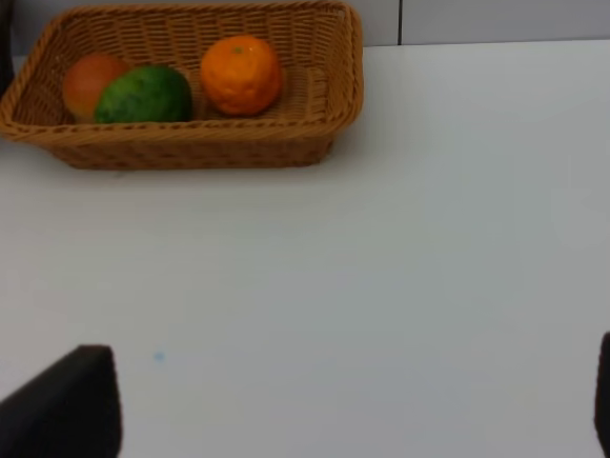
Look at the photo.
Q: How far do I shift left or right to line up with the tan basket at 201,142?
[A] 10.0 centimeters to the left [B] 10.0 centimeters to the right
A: [A]
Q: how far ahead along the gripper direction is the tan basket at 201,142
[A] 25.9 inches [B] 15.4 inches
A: [B]
